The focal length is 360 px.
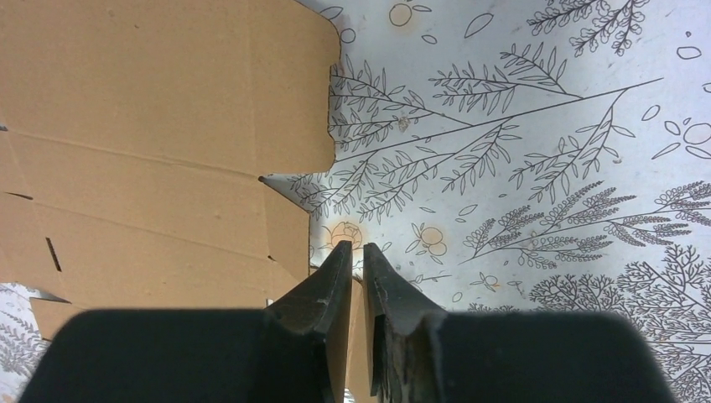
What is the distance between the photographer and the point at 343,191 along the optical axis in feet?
0.58

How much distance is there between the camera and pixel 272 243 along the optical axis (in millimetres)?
204

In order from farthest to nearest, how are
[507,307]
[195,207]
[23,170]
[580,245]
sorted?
[23,170]
[195,207]
[507,307]
[580,245]

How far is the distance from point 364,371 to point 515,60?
0.19 metres

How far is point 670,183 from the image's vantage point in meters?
0.14

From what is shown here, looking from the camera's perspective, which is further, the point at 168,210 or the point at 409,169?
the point at 168,210

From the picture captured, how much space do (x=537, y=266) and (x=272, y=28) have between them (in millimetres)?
159

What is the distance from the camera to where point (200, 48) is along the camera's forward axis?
6.56 inches

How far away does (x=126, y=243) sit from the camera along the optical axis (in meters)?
0.24

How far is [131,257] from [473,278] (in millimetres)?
221

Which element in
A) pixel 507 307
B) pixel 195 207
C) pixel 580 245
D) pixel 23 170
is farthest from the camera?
pixel 23 170

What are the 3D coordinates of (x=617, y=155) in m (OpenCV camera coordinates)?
(0.100, -0.019, 0.139)

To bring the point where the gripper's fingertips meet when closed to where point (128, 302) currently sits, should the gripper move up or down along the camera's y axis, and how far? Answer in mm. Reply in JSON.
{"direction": "down", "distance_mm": 54}

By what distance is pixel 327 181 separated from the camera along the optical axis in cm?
17.8

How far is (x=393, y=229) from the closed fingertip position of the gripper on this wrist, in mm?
36

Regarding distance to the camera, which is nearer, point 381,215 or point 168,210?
point 381,215

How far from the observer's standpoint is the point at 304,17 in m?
0.15

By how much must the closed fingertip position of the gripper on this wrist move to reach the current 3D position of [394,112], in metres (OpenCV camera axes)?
(0.016, -0.058, 0.006)

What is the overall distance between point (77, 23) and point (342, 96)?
0.14 metres

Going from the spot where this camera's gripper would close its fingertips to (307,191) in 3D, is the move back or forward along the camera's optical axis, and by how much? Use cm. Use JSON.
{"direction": "forward", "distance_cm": 3.5}

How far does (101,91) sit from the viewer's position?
0.632ft

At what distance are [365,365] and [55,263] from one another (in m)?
0.24

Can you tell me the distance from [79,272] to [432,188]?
0.882 feet

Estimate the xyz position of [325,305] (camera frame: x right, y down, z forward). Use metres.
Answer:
(-0.008, 0.023, 0.084)

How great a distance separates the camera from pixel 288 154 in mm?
177

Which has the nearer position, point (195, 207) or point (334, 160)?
point (334, 160)

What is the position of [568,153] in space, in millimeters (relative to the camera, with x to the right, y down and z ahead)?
(83, -21, 143)
